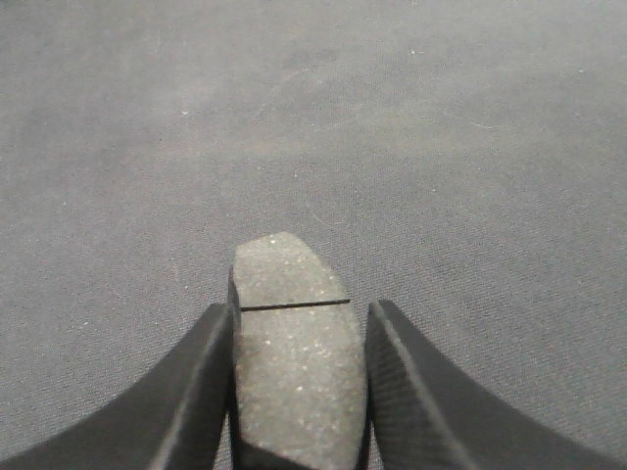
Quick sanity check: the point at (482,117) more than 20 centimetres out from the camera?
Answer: yep
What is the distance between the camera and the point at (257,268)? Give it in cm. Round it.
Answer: 15 centimetres
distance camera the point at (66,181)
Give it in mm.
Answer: 462 millimetres
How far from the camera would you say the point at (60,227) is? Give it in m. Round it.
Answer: 0.43 metres
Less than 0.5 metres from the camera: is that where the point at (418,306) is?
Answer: yep
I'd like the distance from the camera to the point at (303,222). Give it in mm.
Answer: 395 millimetres
